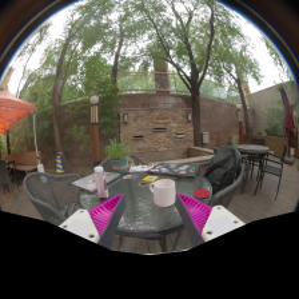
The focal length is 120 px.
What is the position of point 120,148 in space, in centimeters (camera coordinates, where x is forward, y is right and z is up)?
(88.4, -22.8, 0.0)

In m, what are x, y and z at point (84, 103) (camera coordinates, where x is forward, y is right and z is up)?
(2.597, -1.757, 1.218)

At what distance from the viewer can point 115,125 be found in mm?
3047

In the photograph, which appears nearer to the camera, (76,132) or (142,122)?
(76,132)

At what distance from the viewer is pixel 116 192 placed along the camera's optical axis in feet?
1.918

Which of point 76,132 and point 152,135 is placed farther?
point 152,135

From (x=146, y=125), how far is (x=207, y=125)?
8.036 feet

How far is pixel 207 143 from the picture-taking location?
4.252 metres

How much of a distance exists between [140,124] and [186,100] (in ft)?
6.355

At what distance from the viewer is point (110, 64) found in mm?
2601

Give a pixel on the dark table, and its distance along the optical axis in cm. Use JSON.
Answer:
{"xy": [140, 211], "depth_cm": 42.0}

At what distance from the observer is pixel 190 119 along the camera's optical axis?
3.995 meters

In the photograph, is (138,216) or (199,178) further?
(199,178)

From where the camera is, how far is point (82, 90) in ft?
8.202

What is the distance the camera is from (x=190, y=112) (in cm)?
396.5

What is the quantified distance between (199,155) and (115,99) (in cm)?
296.0

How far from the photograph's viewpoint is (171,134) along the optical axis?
388.4 centimetres

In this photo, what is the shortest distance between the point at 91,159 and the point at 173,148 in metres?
2.626
